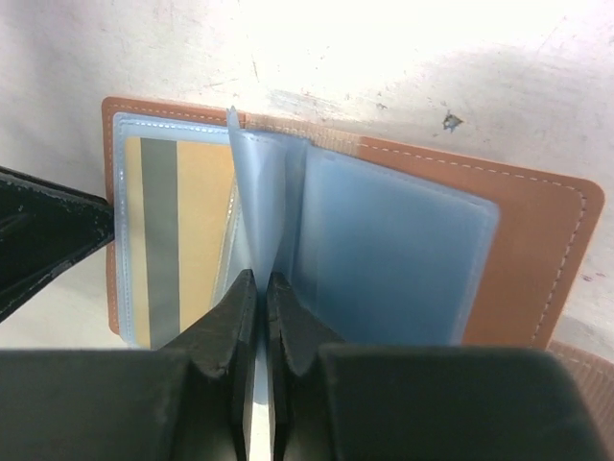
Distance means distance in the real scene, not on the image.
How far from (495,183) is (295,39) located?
0.073 meters

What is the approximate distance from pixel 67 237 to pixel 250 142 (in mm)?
74

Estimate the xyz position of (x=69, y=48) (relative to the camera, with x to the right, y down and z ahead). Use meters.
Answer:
(-0.090, -0.069, 0.148)

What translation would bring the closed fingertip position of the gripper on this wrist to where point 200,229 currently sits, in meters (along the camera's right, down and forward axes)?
(-0.023, -0.019, 0.003)

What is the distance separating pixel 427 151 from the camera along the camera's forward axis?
12.7cm

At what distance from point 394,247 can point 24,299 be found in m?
0.121

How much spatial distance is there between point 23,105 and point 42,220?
0.065m

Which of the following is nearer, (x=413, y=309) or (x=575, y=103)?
(x=575, y=103)

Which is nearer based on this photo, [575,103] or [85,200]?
[575,103]

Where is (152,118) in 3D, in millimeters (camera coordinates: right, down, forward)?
(-56, -41, 147)

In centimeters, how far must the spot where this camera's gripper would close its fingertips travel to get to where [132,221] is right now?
5.6

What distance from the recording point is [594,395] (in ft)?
0.446

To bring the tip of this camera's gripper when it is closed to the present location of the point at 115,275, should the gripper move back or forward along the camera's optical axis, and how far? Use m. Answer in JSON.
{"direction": "forward", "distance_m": 0.022}

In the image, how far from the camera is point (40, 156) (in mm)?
168

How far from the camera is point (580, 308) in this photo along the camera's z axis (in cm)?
13.2

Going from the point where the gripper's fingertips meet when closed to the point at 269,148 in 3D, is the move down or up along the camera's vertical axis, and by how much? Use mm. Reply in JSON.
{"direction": "up", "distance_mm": 44}

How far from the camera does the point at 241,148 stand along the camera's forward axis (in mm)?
132

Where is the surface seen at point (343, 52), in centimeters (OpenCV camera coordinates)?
(1.1, -5.3, 12.5)

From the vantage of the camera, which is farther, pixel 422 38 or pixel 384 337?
pixel 384 337

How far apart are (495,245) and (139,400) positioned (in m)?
0.119

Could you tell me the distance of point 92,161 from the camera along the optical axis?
162 millimetres

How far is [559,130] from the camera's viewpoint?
4.65 inches

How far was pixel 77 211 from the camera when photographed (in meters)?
0.141

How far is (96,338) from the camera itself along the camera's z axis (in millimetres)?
195

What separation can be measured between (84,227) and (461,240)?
5.07 inches
